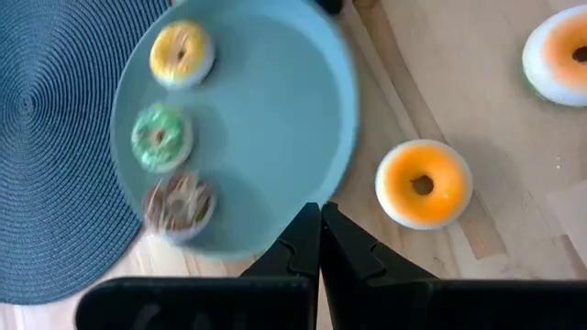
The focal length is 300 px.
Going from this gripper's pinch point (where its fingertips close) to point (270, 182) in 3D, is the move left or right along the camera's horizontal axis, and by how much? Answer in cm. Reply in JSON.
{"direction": "left", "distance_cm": 2.8}

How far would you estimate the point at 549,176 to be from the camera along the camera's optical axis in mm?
155

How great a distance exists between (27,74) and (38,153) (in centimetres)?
8.5

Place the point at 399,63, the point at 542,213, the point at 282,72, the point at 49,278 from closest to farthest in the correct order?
the point at 542,213
the point at 399,63
the point at 282,72
the point at 49,278

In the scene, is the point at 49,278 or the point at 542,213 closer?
the point at 542,213

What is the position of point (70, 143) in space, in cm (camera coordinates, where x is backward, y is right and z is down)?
(-27.2, -20.9, -2.2)

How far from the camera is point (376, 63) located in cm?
18.9

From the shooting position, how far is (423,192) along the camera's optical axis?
163 millimetres

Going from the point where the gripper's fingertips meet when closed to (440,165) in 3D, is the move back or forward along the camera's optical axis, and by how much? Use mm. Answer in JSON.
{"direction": "forward", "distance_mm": 46}

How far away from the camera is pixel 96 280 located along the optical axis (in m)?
0.250

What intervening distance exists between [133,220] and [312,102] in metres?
0.173

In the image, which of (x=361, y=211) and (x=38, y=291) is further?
(x=38, y=291)

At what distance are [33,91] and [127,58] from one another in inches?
4.85

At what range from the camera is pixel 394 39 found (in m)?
0.186

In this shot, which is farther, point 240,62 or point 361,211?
point 240,62

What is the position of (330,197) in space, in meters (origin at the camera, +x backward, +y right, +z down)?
(-0.188, 0.022, 0.019)

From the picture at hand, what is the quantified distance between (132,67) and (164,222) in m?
0.133

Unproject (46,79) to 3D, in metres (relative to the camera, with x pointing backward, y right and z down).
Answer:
(-0.290, -0.246, -0.087)

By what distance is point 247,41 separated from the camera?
0.218 m

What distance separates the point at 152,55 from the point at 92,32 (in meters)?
0.107

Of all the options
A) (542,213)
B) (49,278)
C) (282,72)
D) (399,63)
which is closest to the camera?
(542,213)

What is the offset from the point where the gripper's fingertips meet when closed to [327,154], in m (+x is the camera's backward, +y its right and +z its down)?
(-0.085, 0.011, -0.028)

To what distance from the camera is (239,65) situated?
21.9 cm

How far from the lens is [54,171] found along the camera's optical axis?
0.906 ft

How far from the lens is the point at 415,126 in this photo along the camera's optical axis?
17.9 cm

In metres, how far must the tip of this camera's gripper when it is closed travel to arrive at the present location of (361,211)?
0.083

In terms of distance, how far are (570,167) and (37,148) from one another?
0.417 metres
